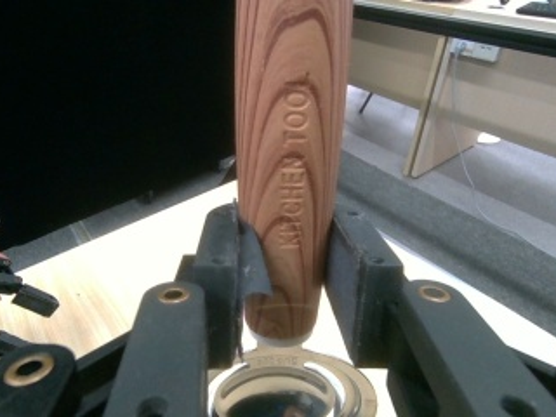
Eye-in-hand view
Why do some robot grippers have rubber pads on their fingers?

Rubber adds friction, so objects are less likely to slip out of the grip.

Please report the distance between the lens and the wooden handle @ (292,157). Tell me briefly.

About 84 mm.

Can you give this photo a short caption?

Gripper holding a wood-grained handle over a table

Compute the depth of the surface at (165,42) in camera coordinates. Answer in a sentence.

That's 1180 mm.

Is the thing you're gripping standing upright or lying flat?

It is being held upright between your two fingers.

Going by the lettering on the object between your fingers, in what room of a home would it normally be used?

the kitchen

